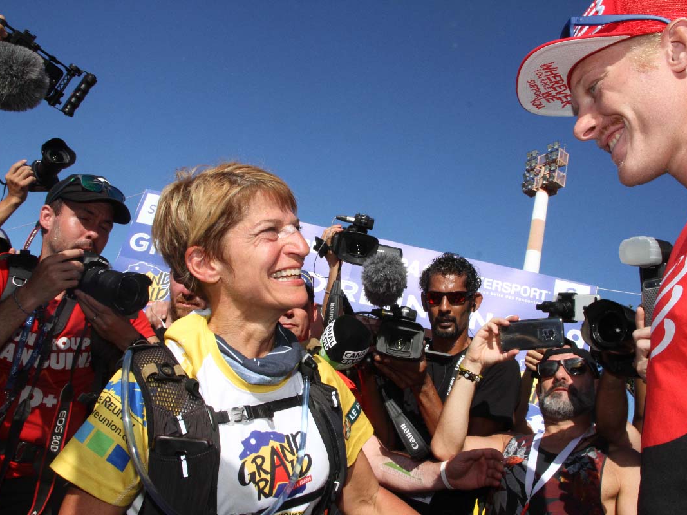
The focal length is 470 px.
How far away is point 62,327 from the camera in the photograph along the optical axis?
8.29 ft

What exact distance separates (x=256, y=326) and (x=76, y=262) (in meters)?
1.18

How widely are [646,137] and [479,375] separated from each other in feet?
5.79

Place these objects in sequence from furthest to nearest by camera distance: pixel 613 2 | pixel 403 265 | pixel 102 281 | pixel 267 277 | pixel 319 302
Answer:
pixel 319 302 > pixel 403 265 > pixel 102 281 > pixel 267 277 > pixel 613 2

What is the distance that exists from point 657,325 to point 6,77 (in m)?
2.27

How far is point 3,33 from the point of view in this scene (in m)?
2.24

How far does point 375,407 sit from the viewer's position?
9.94ft

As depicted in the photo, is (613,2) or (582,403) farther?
(582,403)

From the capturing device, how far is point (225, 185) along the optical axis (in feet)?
5.71

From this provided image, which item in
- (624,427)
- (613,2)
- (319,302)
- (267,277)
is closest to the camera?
(613,2)

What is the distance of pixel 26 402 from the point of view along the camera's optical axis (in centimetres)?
228

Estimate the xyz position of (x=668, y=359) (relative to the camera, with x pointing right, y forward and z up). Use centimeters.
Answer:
(63, 89, -20)

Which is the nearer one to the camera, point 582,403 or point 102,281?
point 102,281

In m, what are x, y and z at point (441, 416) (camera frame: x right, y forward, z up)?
(0.56, 2.67, -0.91)

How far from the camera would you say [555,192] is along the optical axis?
41.4 meters

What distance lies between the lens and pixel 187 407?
1338 millimetres

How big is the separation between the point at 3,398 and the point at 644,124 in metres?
2.98

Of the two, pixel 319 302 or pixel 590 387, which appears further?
pixel 319 302

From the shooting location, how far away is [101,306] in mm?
2424

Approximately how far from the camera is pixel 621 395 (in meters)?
2.63

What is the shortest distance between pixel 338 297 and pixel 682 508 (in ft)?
8.02

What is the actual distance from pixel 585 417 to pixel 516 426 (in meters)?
0.49

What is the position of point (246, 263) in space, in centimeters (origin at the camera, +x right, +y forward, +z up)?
(-35, 169, -2)
